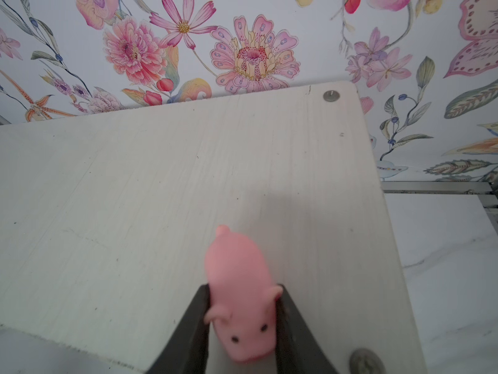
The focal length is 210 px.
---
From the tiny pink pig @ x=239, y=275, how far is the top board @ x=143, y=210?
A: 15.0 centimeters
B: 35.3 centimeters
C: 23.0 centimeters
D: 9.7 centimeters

D: 9.7 centimeters

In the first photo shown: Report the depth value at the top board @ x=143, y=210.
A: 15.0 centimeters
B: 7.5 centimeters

A: 15.0 centimeters

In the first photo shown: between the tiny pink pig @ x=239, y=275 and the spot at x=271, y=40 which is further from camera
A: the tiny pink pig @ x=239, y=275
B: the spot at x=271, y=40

B: the spot at x=271, y=40

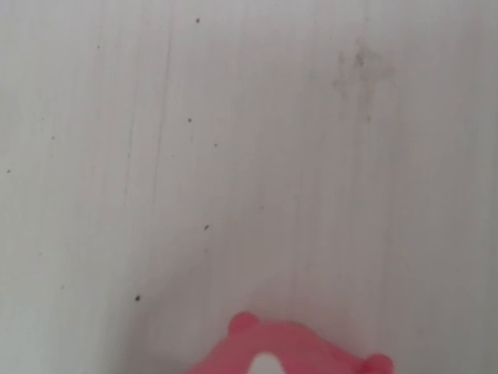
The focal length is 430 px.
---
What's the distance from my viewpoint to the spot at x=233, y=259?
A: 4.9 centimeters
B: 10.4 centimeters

B: 10.4 centimeters

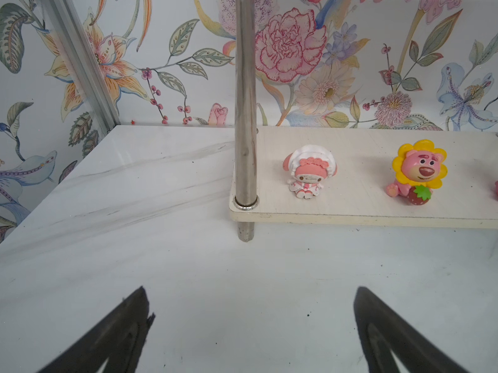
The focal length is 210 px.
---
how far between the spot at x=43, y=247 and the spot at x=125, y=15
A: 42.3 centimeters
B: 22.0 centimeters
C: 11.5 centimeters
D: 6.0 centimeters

A: 42.3 centimeters

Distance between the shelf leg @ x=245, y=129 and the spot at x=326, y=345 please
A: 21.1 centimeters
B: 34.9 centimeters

A: 21.1 centimeters

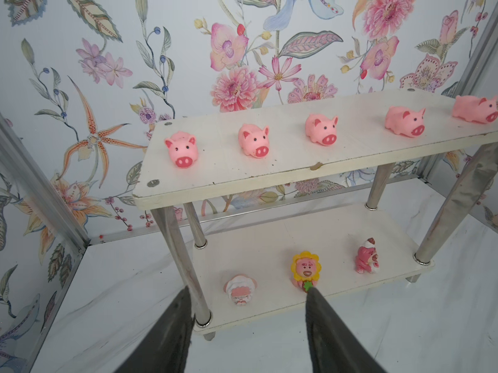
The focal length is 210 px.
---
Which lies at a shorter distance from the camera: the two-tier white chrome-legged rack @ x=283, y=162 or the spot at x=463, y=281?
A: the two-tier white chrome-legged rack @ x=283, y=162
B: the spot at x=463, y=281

A: the two-tier white chrome-legged rack @ x=283, y=162

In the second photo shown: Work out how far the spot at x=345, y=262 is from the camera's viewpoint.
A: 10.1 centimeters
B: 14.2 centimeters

A: 10.1 centimeters

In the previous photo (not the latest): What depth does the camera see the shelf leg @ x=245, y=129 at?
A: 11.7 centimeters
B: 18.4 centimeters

B: 18.4 centimeters

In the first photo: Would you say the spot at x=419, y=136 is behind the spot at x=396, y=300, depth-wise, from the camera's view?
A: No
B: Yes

B: Yes

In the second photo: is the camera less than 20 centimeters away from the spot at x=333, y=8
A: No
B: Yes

B: Yes

